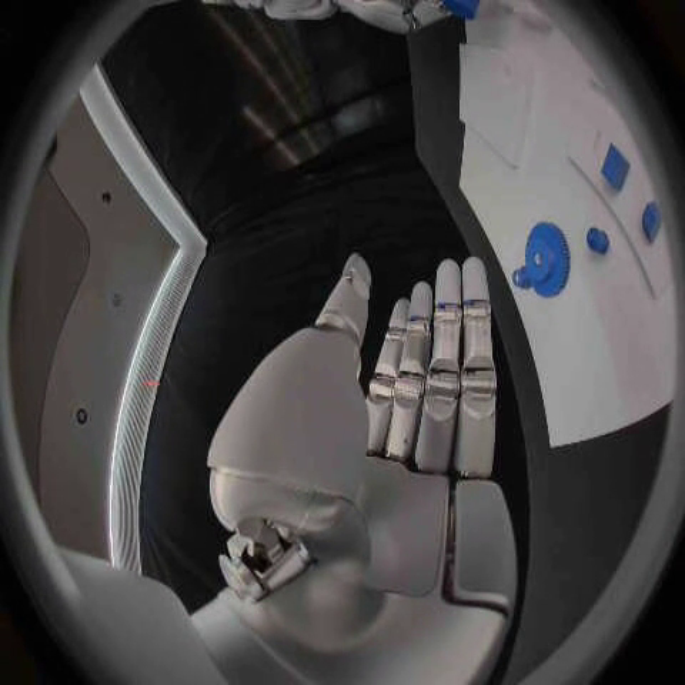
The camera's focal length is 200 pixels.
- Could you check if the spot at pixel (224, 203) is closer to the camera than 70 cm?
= no
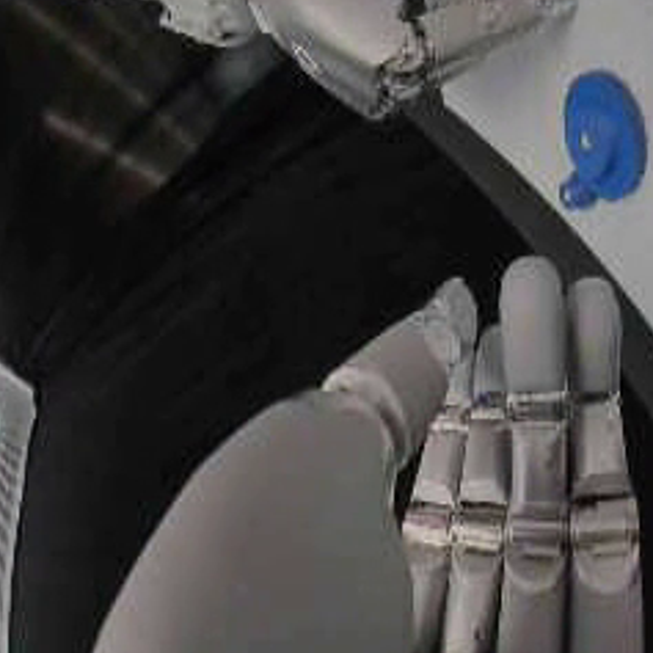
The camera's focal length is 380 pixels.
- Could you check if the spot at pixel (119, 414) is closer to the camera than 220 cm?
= yes
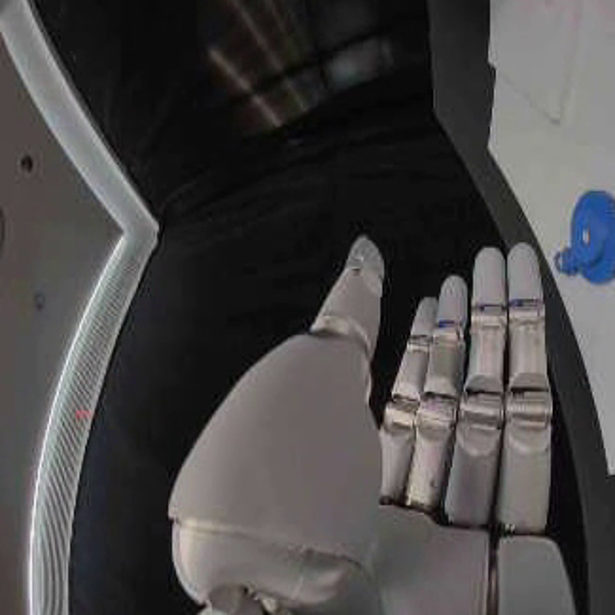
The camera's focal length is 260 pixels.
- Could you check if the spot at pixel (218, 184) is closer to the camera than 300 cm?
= yes
